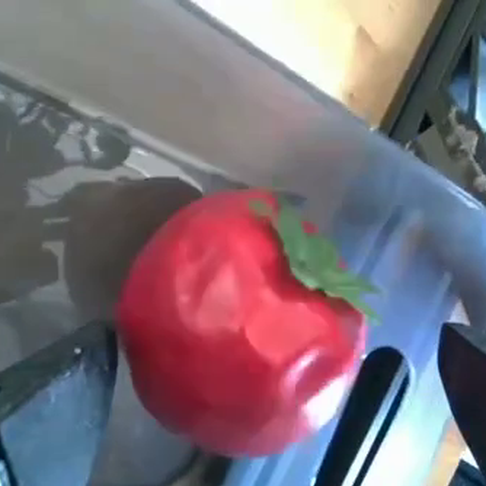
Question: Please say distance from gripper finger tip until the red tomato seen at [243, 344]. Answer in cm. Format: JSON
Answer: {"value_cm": 2.1}

